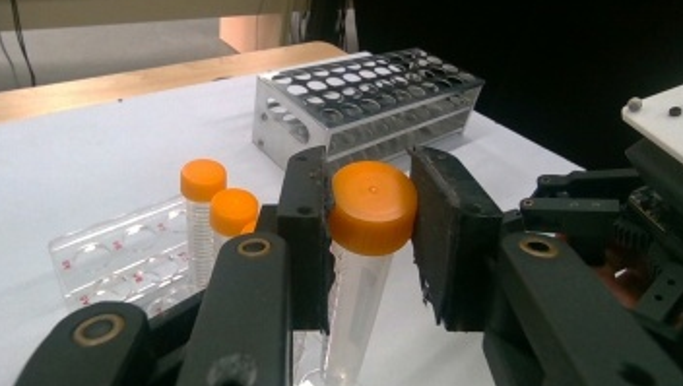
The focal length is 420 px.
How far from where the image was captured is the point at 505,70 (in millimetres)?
1104

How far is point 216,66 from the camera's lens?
1.948 feet

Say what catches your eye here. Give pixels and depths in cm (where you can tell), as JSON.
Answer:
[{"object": "orange-capped tube", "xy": [361, 274]}, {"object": "metal rack", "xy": [365, 103], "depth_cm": 38.4}, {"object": "clear plastic rack", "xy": [123, 260]}]

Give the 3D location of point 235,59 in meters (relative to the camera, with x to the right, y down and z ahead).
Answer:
(-0.160, -0.203, 0.625)

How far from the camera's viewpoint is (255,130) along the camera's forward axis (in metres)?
0.421

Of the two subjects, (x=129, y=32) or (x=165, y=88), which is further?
(x=129, y=32)

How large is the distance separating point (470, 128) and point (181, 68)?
399 millimetres

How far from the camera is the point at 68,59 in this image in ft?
6.252

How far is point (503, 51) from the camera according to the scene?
1095mm

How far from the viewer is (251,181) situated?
15.11 inches

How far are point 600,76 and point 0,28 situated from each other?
66.05 inches

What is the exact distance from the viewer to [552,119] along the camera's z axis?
1.046m

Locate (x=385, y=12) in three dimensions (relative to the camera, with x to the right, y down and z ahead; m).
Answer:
(0.148, -0.617, 1.419)

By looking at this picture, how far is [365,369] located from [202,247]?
0.130 m

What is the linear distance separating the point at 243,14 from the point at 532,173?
156.1cm

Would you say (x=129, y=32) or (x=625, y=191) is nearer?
(x=625, y=191)

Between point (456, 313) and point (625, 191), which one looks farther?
point (625, 191)

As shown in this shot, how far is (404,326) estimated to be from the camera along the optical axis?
0.974 feet
